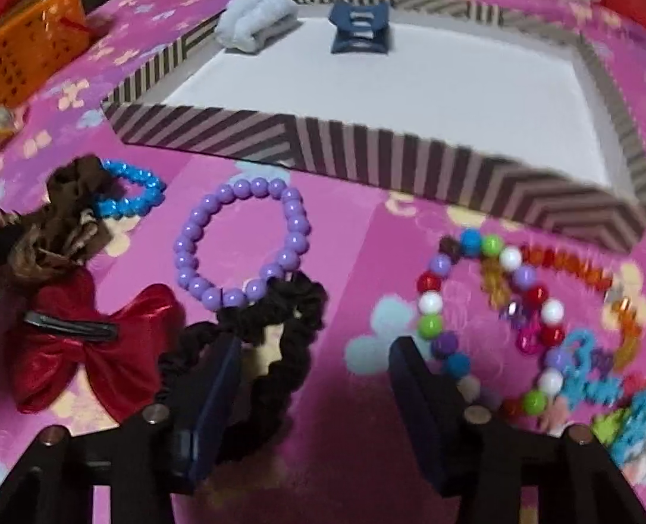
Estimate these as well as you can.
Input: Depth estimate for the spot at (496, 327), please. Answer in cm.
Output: ~13.0 cm
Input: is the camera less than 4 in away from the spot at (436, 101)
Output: no
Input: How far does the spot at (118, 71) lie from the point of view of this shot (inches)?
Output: ~12.4 in
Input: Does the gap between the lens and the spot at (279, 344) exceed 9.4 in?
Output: no
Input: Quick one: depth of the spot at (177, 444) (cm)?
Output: ~7.0 cm
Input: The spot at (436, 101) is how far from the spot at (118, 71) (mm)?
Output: ~335 mm
